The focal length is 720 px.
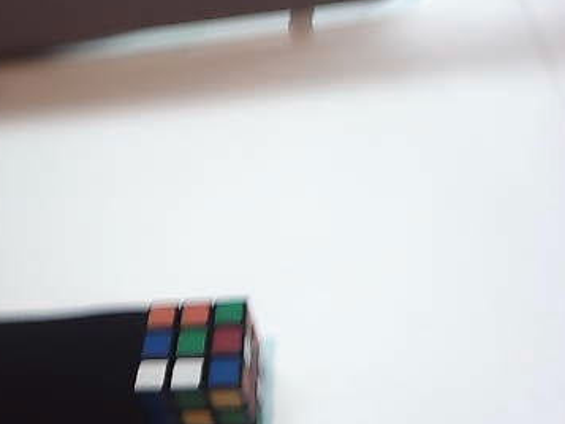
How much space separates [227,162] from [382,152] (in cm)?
12.1

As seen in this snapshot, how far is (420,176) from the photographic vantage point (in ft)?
1.736

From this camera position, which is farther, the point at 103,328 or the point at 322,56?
the point at 322,56

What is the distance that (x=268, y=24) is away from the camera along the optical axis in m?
0.721

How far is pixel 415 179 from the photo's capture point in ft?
1.728

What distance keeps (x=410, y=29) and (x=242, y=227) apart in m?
0.278

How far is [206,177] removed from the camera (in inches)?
22.15

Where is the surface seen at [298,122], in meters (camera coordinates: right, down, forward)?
(0.013, -0.074, 0.596)

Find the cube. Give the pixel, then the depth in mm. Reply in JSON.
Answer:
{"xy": [201, 369], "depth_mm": 365}

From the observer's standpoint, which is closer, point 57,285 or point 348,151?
point 57,285

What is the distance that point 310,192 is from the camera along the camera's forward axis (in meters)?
0.533

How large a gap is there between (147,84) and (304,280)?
0.298m

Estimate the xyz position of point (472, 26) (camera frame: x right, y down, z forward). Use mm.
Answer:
(169, -166, 661)

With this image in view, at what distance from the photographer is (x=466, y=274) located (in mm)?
460

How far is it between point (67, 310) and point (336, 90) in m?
0.293

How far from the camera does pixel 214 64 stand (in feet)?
2.241

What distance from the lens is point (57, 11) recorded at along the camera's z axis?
2.233 feet

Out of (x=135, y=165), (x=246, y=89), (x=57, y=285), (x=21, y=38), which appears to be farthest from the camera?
(x=21, y=38)
